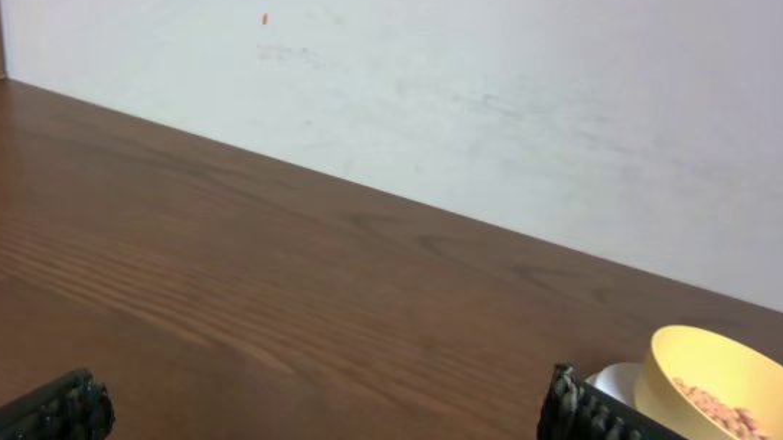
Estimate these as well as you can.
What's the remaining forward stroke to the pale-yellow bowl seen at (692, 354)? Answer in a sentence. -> It's 19.3 centimeters.
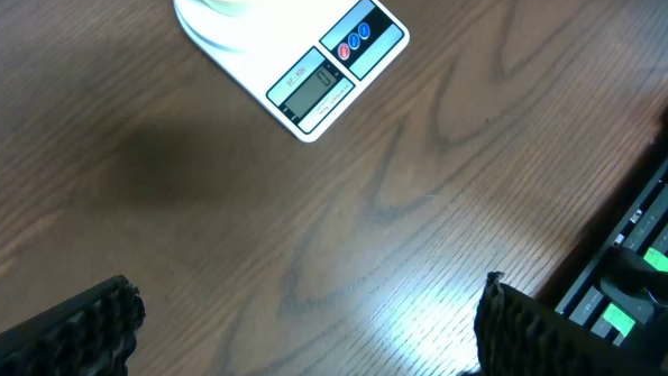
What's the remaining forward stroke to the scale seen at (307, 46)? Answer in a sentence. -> It's 29.0 centimeters.
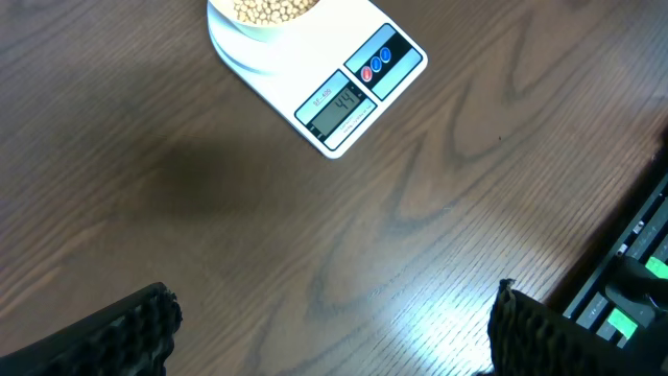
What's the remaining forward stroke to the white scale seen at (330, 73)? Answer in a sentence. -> It's 28.8 centimeters.
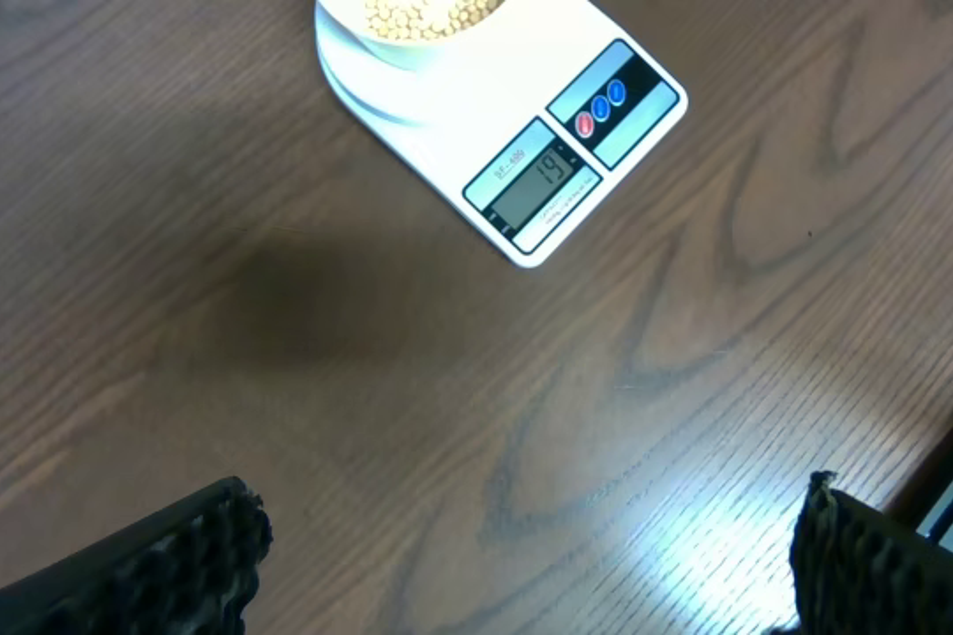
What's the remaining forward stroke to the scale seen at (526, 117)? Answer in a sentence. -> It's 28.9 centimeters.
